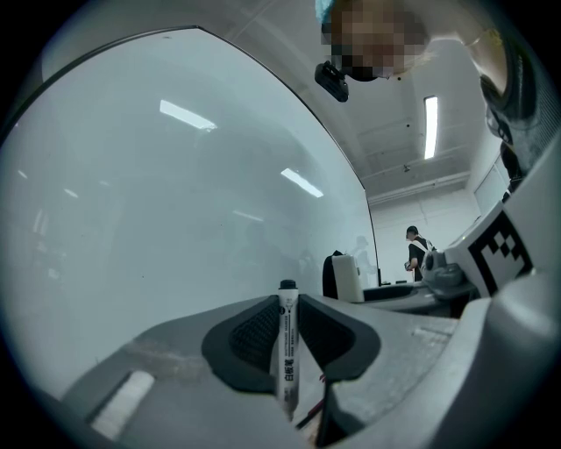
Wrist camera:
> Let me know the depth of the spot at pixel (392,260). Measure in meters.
From the lens, the spot at pixel (392,260) is about 2.612 meters away.
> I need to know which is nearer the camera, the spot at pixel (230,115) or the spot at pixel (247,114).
Depth-wise, of the spot at pixel (230,115) and the spot at pixel (247,114), the nearer is the spot at pixel (230,115).
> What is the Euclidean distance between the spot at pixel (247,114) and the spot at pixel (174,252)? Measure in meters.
The straight-line distance between the spot at pixel (247,114) and the spot at pixel (174,252) is 0.235 meters.
